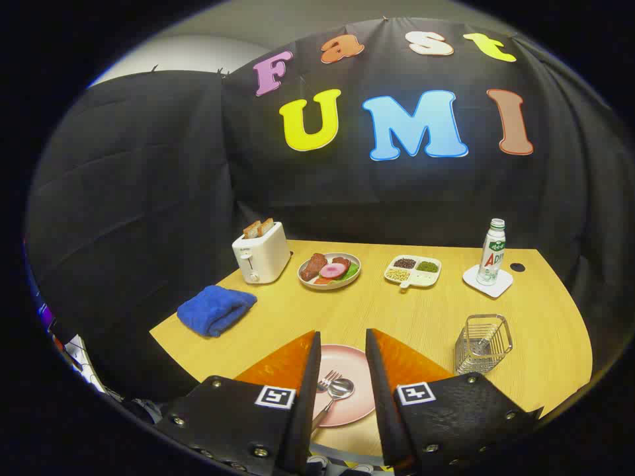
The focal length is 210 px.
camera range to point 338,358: 0.333 m.
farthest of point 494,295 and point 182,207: Point 182,207.
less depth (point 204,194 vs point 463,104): Point 463,104.
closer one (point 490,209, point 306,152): Point 490,209.
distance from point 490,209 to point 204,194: 1.237 m.
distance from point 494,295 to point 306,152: 0.859 m.
